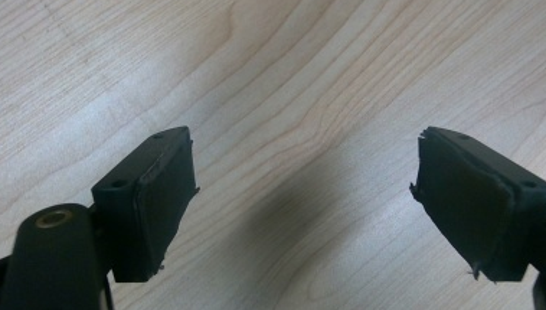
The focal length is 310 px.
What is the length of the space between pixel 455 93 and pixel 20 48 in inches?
8.14

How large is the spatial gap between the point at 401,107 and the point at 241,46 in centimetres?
8.2

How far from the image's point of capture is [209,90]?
147 mm

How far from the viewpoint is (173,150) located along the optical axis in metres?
0.093

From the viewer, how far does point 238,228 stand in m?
0.140

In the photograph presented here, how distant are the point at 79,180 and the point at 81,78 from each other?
4.7 cm

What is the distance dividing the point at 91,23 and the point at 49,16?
0.020m

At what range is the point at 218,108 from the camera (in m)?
0.146

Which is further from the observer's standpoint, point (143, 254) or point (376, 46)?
point (376, 46)

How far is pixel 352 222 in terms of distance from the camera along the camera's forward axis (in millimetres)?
141

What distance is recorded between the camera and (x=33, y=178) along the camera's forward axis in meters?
0.143

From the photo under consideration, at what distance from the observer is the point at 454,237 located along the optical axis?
0.086 metres

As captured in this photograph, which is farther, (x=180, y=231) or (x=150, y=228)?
(x=180, y=231)

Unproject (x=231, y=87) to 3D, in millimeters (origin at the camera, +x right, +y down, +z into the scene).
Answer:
(-19, -32, 148)

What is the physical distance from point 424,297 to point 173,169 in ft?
0.402

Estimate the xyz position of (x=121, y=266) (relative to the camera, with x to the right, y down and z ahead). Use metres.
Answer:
(-0.036, 0.027, 0.077)

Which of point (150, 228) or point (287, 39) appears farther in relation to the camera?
point (287, 39)

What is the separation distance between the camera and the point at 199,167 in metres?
0.143

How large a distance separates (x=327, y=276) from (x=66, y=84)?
0.148 metres

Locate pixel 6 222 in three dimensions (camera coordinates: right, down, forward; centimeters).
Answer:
(-11.6, 3.0, 14.1)

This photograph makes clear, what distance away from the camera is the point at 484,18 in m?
0.152
